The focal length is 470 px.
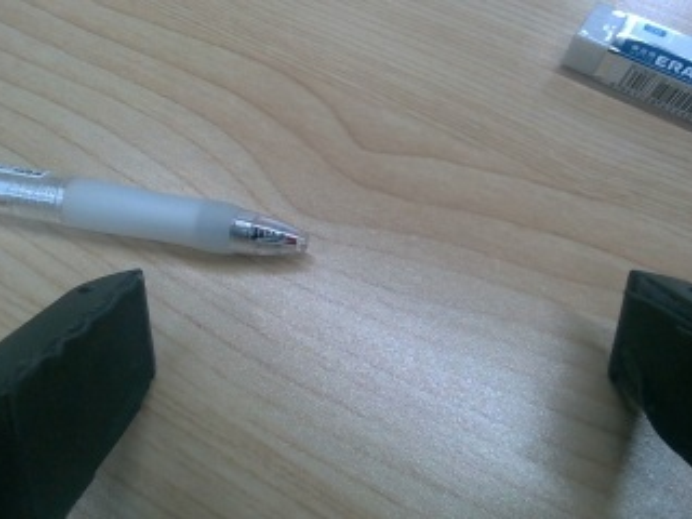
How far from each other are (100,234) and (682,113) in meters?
0.152

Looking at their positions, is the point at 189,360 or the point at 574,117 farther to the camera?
the point at 574,117

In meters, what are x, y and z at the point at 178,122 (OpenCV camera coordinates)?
(-0.045, -0.037, 0.126)

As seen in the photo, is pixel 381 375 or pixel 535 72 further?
pixel 535 72

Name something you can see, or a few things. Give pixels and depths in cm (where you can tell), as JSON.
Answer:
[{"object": "clear pen", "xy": [107, 206]}, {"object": "small white eraser", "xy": [662, 65], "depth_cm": 12.1}]

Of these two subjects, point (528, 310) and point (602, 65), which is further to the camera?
point (602, 65)

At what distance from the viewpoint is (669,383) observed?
0.073 meters

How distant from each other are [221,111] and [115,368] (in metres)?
0.080

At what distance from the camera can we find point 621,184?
11.8 centimetres

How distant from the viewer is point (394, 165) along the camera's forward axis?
120 millimetres

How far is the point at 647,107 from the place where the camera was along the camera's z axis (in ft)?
0.424

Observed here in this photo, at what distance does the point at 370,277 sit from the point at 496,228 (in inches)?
1.29

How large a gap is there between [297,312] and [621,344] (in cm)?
6.2

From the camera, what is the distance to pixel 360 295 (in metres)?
0.104

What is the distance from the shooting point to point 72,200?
4.08 inches

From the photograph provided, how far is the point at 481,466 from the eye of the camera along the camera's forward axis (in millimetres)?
89

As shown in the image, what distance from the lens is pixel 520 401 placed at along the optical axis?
0.311 ft

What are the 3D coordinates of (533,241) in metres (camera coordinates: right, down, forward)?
(0.044, -0.004, 0.110)
